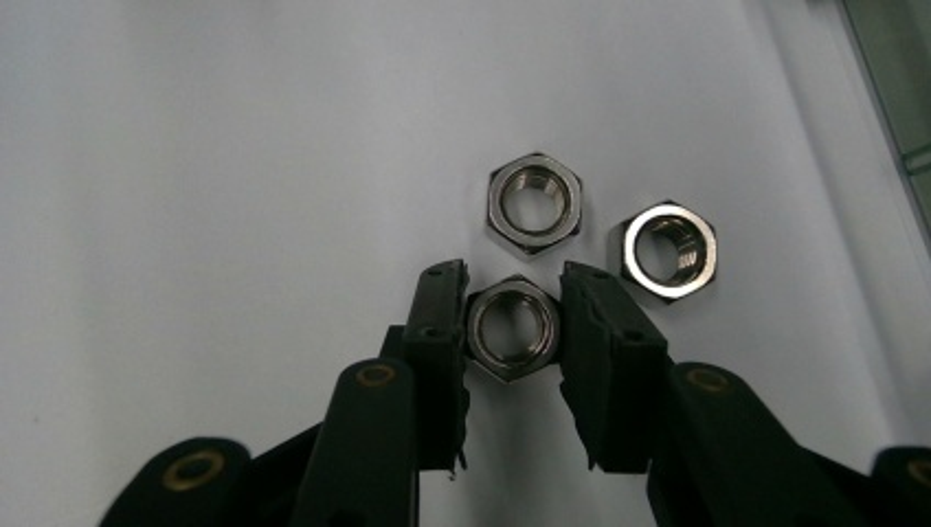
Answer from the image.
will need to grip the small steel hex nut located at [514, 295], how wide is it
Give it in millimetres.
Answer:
18 millimetres
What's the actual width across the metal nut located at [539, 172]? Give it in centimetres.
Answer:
2.0 centimetres
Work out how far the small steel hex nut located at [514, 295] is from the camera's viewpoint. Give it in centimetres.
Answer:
9.4 centimetres
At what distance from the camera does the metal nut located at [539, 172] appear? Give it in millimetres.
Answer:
109 millimetres
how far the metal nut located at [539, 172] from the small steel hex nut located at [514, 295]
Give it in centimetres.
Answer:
3.2 centimetres
